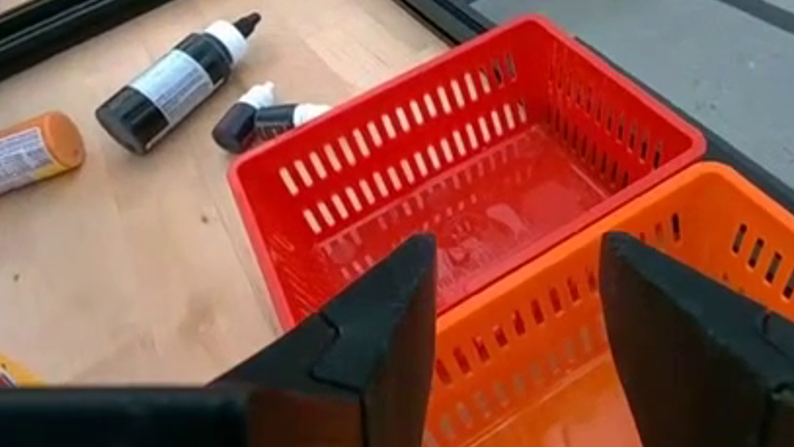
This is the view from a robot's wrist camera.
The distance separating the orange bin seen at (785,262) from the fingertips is 12 centimeters.
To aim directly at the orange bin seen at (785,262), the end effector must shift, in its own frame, down.
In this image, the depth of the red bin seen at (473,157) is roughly 30 centimeters.
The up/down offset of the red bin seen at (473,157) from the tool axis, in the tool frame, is 5 centimeters down.
